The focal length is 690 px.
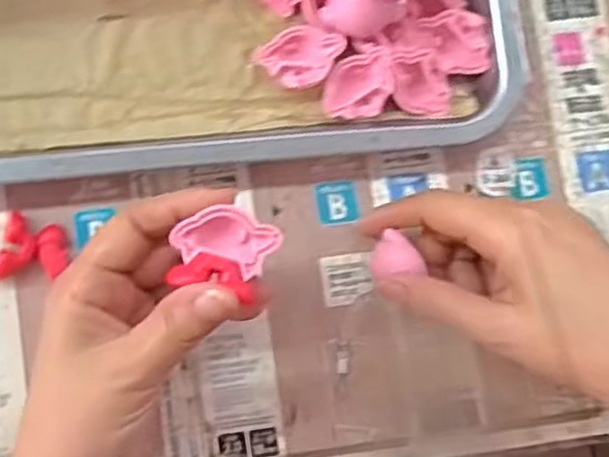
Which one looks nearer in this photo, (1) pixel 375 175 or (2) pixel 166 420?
(2) pixel 166 420

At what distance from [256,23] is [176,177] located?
86 millimetres

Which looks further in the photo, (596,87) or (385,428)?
(596,87)

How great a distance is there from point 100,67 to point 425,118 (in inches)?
6.18

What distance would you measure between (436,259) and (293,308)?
6.9 cm

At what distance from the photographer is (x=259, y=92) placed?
33.4 cm

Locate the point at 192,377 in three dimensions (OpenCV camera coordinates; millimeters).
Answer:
(-53, 69, 316)

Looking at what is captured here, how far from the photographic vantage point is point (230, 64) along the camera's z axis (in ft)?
1.084

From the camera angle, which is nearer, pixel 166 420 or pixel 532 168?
pixel 166 420

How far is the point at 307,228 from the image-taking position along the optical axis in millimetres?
334

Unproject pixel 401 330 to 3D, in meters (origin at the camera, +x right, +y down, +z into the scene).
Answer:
(0.044, 0.048, 0.340)

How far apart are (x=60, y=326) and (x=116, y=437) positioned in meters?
0.045

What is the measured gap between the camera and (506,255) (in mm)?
284

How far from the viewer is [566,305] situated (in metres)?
0.280

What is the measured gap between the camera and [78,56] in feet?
1.026

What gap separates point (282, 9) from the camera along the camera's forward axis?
0.333m

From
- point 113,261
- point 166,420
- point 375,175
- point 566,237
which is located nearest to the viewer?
point 113,261

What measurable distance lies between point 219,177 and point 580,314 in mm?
160

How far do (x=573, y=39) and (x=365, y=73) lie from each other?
115 millimetres

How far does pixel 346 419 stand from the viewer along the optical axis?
33.1 centimetres

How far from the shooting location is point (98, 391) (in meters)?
0.238

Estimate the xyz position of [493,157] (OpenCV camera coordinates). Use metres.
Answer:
(0.090, -0.035, 0.359)

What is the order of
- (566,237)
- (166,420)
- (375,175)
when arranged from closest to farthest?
(566,237) → (166,420) → (375,175)
